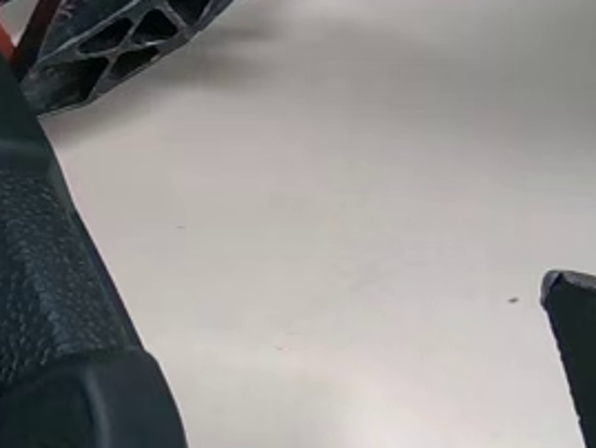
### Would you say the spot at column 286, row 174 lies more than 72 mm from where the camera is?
yep

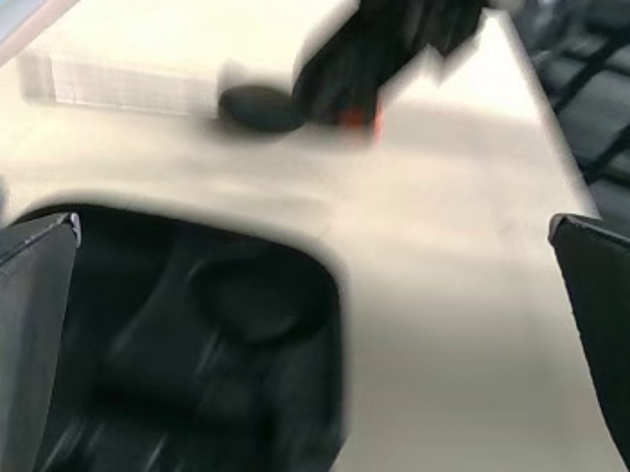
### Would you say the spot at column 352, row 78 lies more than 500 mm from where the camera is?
nope

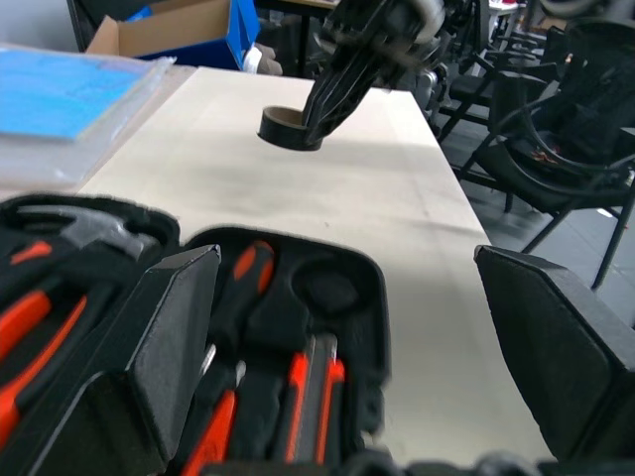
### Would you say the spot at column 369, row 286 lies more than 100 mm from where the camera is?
yep

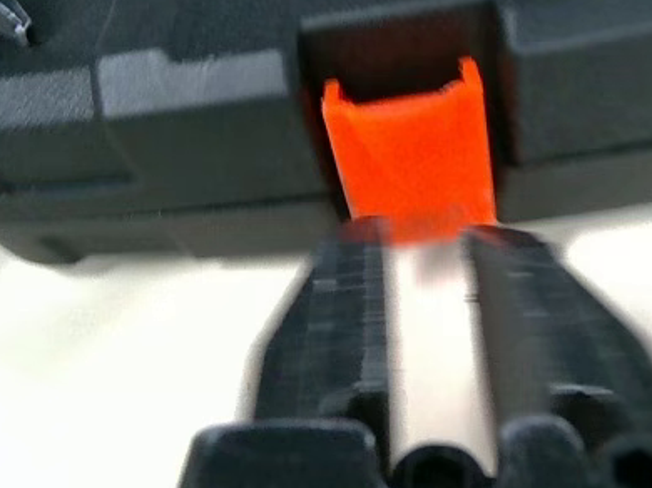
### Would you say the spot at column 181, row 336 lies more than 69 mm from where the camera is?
yep

